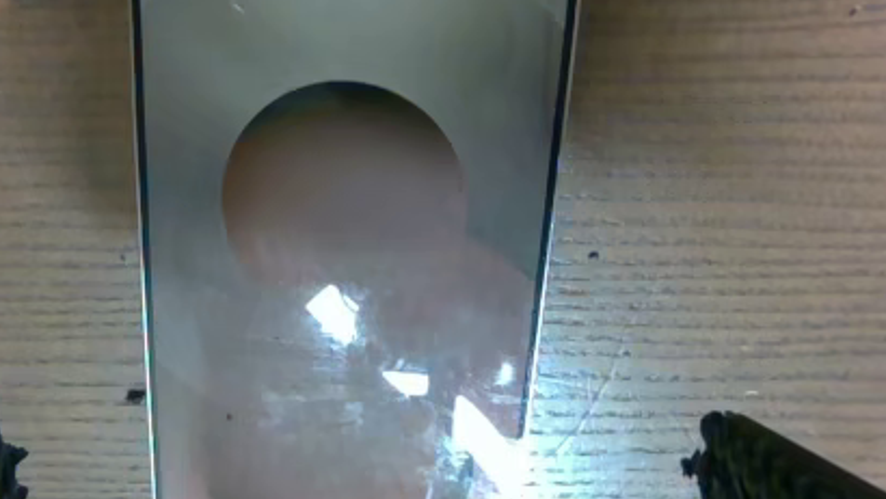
**Question:** How far forward of the tool tip is the phone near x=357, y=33, along the tool axis? (Unit: cm) Just the number.
**Answer:** 5.2

**Question:** How far must the end effector travel sideways and vertically to aim directly at the phone? (Unit: cm) Just the number. Positive means left and down.
**Answer:** [+0.1, -4.5]

